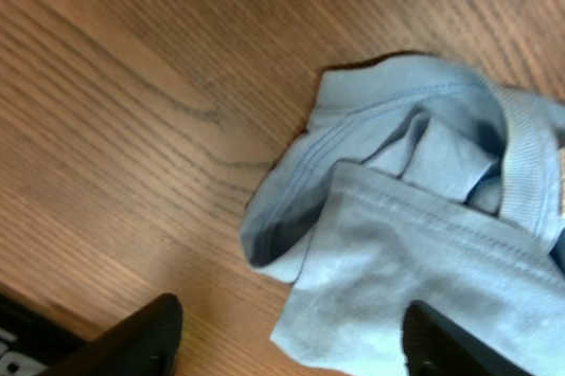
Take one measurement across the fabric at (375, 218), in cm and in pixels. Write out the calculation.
True size ≈ 14.7 cm
Edges: (245, 218), (562, 218)
Size in pixels = 562 - 245 = 317 px
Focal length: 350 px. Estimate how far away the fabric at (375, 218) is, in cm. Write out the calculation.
Distance = focal length * true size / size in pixels = 350 * 14.7 / 317 = 16.2 cm
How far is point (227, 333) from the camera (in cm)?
23.4
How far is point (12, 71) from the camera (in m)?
0.163
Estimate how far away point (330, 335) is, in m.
0.168
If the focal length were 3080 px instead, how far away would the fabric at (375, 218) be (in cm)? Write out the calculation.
Distance = focal length * true size / size in pixels = 3080 * 14.7 / 317 = 142.8 cm
